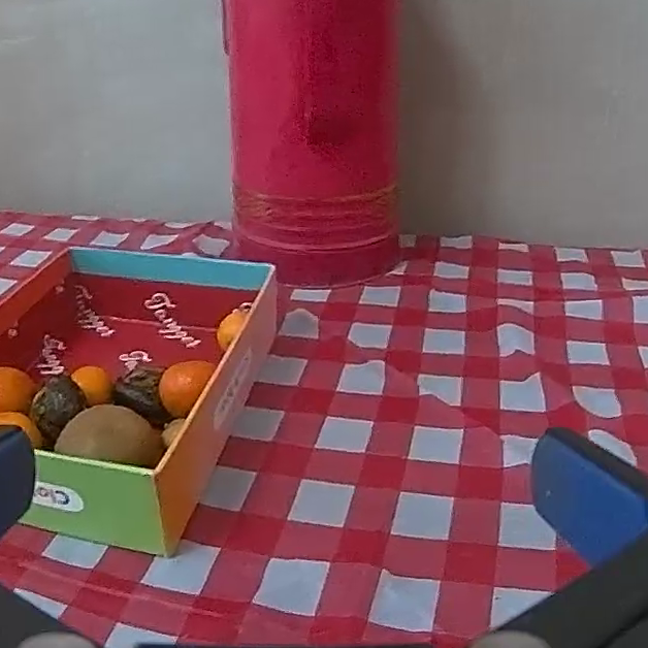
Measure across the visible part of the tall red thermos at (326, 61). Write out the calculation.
Actual span ≈ 13.8 cm
Edges: (227, 61), (398, 61)
Apparent span = 398 - 227 = 171 px
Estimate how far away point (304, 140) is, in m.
0.596
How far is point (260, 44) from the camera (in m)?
0.578
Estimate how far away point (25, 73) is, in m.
0.805
